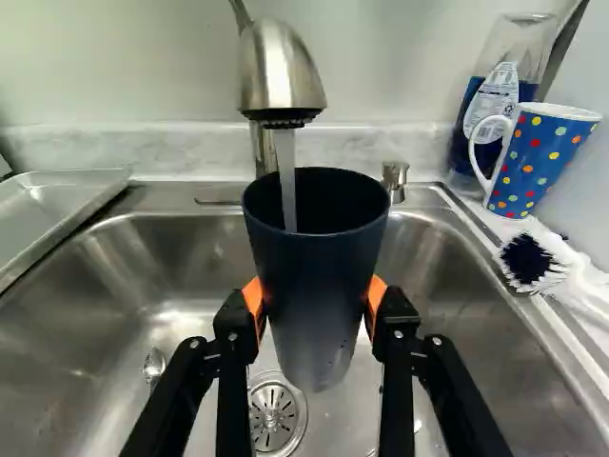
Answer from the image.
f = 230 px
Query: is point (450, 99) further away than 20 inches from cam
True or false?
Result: False
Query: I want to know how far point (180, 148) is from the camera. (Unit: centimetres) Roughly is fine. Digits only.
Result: 39
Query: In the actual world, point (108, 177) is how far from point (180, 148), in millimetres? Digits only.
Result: 121
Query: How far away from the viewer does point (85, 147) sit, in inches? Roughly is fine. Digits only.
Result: 15
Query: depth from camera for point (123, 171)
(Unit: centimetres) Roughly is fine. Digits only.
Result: 37
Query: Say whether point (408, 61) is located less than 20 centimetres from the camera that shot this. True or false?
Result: False
